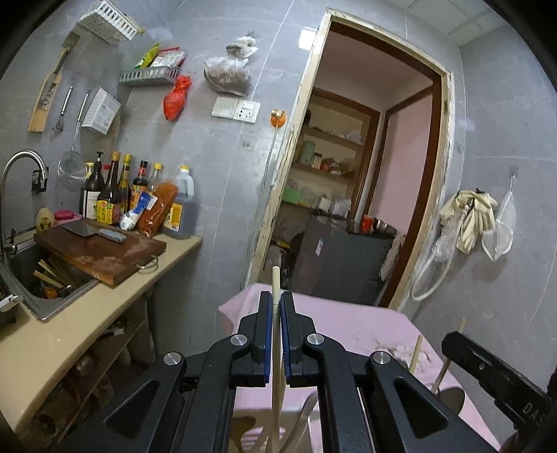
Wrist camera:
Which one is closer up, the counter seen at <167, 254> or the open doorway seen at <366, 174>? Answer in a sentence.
Comparing the counter seen at <167, 254> with the open doorway seen at <366, 174>, the nearer to the camera is the counter.
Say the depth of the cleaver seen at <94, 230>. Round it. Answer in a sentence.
In camera coordinates, the cleaver seen at <94, 230> has a depth of 46 cm.
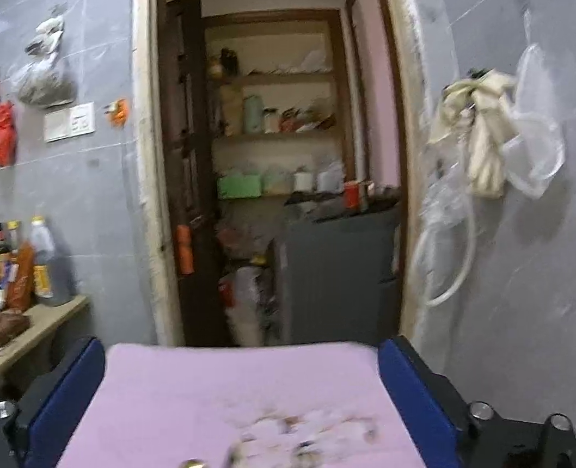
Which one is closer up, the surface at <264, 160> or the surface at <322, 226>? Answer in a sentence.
Comparing the surface at <264, 160> with the surface at <322, 226>, the nearer to the camera is the surface at <322, 226>.
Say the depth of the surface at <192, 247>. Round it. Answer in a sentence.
In camera coordinates, the surface at <192, 247> has a depth of 162 cm.
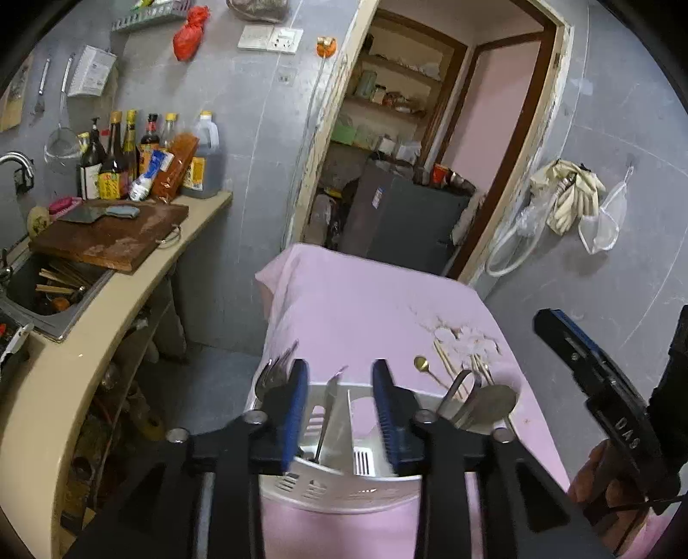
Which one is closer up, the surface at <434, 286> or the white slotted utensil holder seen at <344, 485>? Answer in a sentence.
Comparing the surface at <434, 286> with the white slotted utensil holder seen at <344, 485>, the nearer to the camera is the white slotted utensil holder seen at <344, 485>.
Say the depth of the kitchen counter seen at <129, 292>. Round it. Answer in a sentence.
In camera coordinates, the kitchen counter seen at <129, 292> has a depth of 32 cm.
